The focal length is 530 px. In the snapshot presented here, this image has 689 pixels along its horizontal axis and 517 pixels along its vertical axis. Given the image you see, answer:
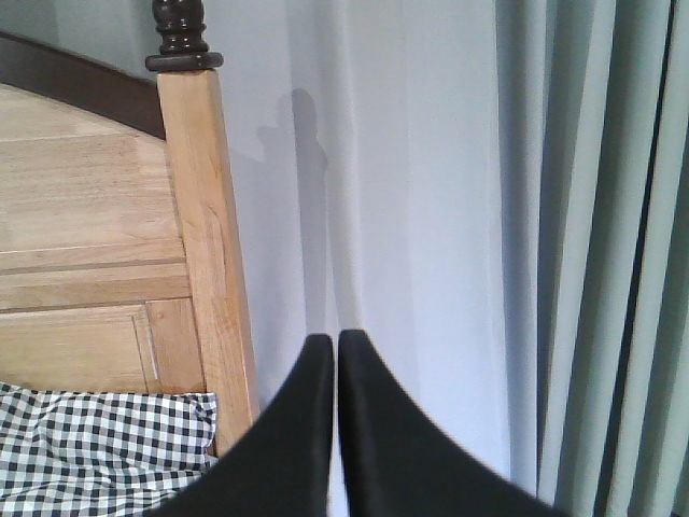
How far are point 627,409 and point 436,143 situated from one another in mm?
638

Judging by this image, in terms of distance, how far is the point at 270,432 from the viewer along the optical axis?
0.261 feet

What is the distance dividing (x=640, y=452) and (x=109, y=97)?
3.854 ft

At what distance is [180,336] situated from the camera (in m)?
0.751

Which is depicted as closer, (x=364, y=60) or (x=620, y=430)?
(x=364, y=60)

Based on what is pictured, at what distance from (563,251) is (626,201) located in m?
0.126

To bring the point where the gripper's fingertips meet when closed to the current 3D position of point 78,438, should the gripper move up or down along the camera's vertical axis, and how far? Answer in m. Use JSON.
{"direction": "down", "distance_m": 0.212}

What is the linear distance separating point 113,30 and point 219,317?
1.431 feet

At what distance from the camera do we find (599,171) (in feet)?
3.015

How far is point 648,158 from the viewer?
860mm

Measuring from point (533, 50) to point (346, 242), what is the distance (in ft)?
1.311

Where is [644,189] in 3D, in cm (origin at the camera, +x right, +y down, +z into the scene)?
(50.4, -7.6, 87.6)

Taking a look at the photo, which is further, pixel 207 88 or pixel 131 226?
pixel 131 226

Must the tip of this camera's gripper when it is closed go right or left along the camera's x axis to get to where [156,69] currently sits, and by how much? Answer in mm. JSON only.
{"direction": "left", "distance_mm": 207}

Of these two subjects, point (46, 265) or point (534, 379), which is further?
point (534, 379)

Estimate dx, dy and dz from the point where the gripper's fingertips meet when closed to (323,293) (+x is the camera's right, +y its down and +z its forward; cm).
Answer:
(-1.6, 6.3, 73.8)

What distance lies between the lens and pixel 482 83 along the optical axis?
762 millimetres

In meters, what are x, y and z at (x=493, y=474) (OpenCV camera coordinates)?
(0.020, 0.030, 0.067)

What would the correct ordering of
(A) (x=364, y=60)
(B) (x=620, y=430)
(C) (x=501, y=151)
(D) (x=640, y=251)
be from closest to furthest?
(A) (x=364, y=60) < (C) (x=501, y=151) < (D) (x=640, y=251) < (B) (x=620, y=430)

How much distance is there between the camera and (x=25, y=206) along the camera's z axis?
69.5 cm

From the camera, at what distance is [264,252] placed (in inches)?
33.48

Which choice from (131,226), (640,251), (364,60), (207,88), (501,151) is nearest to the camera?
(207,88)

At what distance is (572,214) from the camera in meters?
0.888

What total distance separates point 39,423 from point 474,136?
0.684 m

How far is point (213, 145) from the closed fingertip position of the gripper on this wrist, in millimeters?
580

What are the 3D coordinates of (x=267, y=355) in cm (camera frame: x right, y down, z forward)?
(-10.7, 19.6, 87.1)

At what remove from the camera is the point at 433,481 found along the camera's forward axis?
65mm
